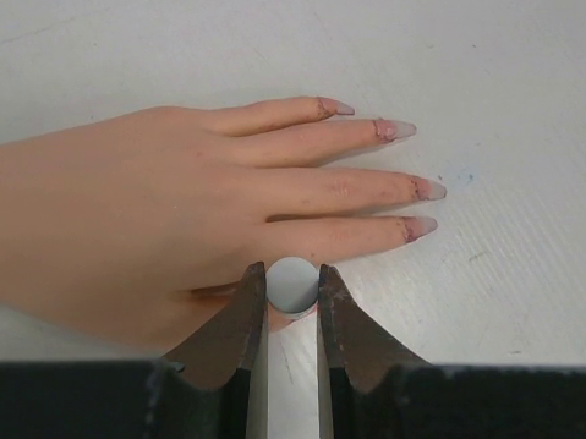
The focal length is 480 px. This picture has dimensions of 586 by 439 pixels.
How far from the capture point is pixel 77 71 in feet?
0.67

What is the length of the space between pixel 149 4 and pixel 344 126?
0.352 feet

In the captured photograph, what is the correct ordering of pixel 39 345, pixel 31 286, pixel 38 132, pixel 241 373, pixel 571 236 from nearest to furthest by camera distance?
pixel 241 373
pixel 31 286
pixel 39 345
pixel 38 132
pixel 571 236

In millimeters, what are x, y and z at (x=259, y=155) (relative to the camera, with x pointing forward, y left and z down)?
(177, 12, -23)

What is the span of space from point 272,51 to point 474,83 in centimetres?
10.0

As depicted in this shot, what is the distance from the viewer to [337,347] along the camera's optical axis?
0.279 feet

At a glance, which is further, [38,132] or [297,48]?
[297,48]

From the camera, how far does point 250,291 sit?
11.8 cm

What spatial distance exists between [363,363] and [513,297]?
15.7 centimetres

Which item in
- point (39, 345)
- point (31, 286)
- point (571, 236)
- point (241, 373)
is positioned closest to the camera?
point (241, 373)

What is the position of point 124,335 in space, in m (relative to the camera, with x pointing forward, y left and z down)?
(0.162, 0.057, 0.039)

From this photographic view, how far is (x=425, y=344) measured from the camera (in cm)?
19.5

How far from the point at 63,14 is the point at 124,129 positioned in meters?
0.09

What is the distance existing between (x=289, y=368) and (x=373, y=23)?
16.7cm

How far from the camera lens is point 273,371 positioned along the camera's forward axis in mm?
184

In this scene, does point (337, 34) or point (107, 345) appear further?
point (337, 34)

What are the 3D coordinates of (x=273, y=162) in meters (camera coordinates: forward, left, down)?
(0.179, 0.007, -0.021)

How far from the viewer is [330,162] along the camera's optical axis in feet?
0.69

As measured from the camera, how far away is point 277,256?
17.0cm

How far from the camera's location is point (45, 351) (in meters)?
0.17

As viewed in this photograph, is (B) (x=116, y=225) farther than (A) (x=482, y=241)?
No

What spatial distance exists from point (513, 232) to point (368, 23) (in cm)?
12.1

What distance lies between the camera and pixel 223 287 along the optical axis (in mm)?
176
